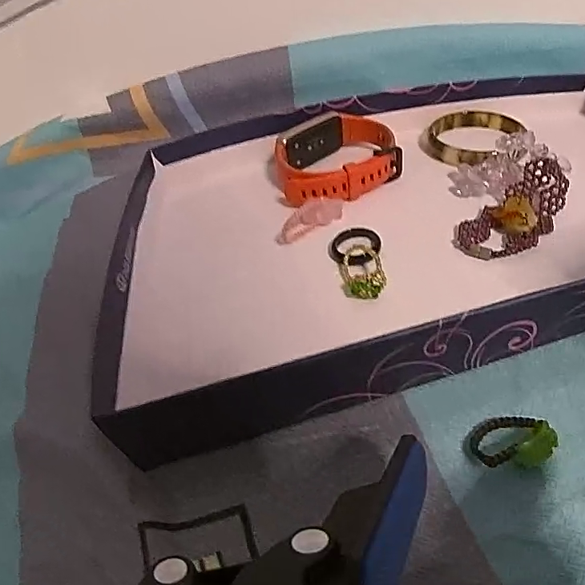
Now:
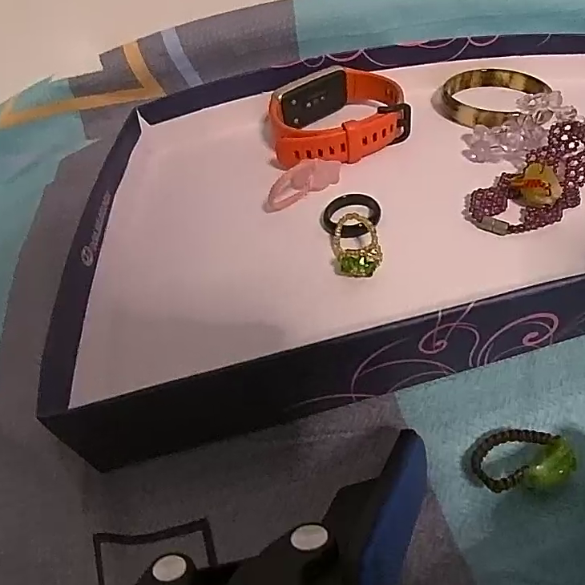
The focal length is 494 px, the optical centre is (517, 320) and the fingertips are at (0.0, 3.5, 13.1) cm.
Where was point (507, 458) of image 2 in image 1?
[500, 441]
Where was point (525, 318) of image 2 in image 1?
[509, 325]
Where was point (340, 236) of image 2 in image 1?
[347, 264]
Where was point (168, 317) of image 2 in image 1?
[198, 335]
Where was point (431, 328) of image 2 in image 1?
[433, 334]
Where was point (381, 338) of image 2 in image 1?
[390, 344]
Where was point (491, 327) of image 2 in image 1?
[482, 333]
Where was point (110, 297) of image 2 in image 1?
[143, 318]
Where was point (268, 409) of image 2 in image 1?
[294, 409]
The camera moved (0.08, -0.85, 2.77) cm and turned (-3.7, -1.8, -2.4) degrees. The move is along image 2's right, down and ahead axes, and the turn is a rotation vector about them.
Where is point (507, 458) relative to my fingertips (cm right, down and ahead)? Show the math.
Same point in image 1: (500, 441)
Lens distortion: small
Corrected for the turn = (500, 441) rotated by (3.7, 1.8, 2.4) degrees = (511, 407)
Parallax in y = 407 - 458 = -51 px
Pixels from centre = 407 - 320 = 87 px
Depth = (focal length * move down - pixels from centre * move ahead) / parallax = (494 * (-0.85) - 87 * 2.77) / (-51) = (-419.9 - 240.99) / (-51) = -660.89 / (-51) = 13.0 cm
Right of the camera = (x - centre x) * depth / focal length = (507 - 517) * 13.0 / 494 = -0.3 cm
Down from the camera = (y - centre y) * depth / focal length = (458 - 320) * 13.0 / 494 = 3.6 cm
From the fingertips = (right, down, depth) - fingertips = (-0.3, 3.6, 13.0) - (0.0, 3.5, 13.1) = (-0.3, 0.1, -0.1) cm
Between the fingers? yes
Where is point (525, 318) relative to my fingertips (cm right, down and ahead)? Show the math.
Same point in image 1: (509, 325)
Lens distortion: small
Corrected for the turn = (509, 325) rotated by (3.7, 1.8, 2.4) degrees = (525, 293)
Parallax in y = 293 - 318 = -25 px
Pixels from centre = 293 - 320 = -27 px
Depth = (focal length * move down - pixels from centre * move ahead) / parallax = (494 * (-0.85) - (-27) * 2.77) / (-25) = (-419.9 - (-74.79)) / (-25) = -345.11 / (-25) = 13.8 cm
Right of the camera = (x - centre x) * depth / focal length = (525 - 517) * 13.8 / 494 = 0.2 cm
Down from the camera = (y - centre y) * depth / focal length = (318 - 320) * 13.8 / 494 = -0.1 cm
From the fingertips = (right, down, depth) - fingertips = (0.2, -0.1, 13.8) - (0.0, 3.5, 13.1) = (0.2, -3.6, 0.7) cm
Between the fingers? no
